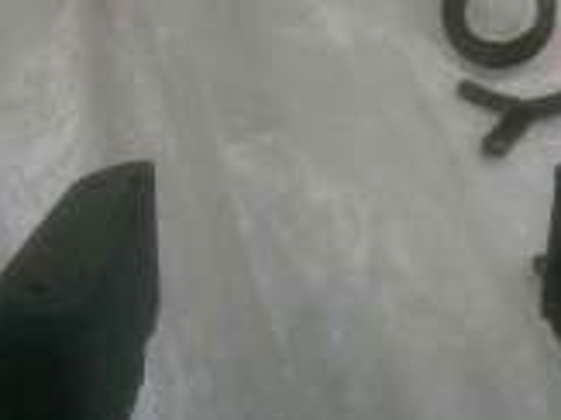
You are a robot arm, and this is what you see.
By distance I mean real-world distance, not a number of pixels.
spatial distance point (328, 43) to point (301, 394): 8.0 centimeters.
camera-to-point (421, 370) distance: 14.8 centimeters.
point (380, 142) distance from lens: 16.6 centimeters.
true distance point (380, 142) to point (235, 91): 3.4 centimeters.
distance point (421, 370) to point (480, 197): 4.0 centimeters.
